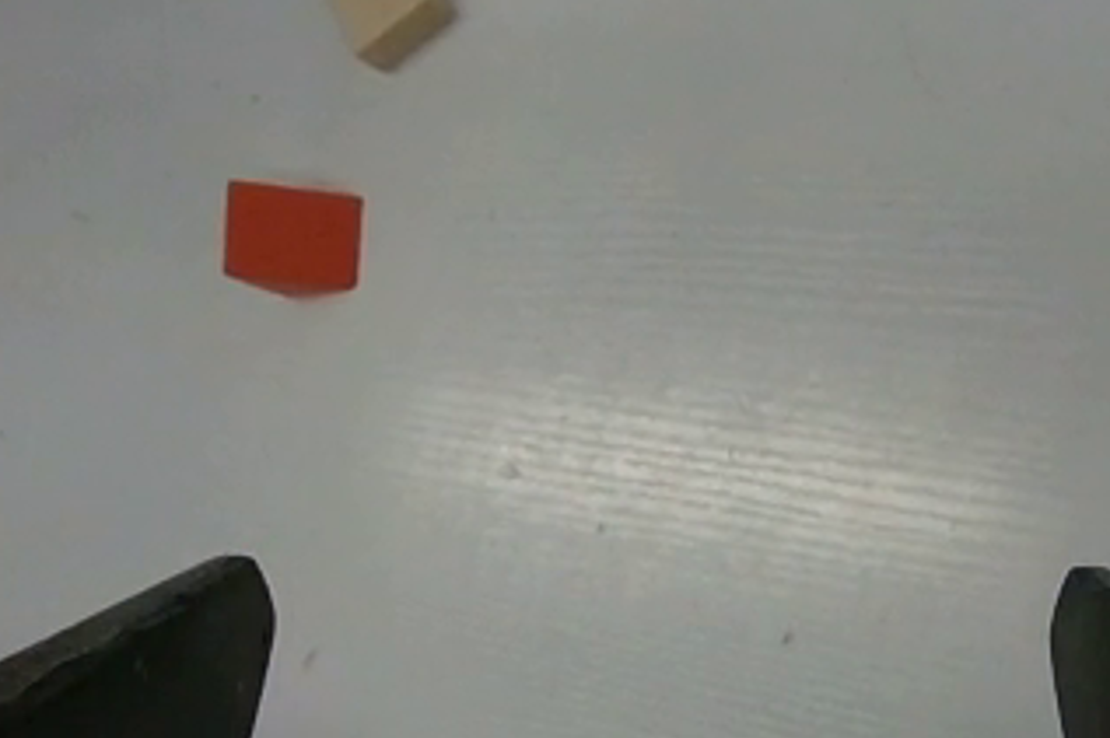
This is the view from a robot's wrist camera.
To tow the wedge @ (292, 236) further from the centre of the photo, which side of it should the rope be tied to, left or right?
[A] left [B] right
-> [A] left
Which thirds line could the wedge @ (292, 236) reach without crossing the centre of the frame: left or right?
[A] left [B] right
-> [A] left
